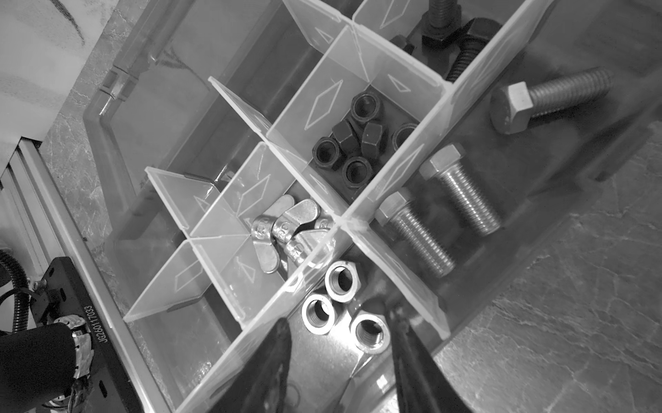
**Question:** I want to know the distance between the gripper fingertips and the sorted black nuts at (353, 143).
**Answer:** About 0.104 metres.

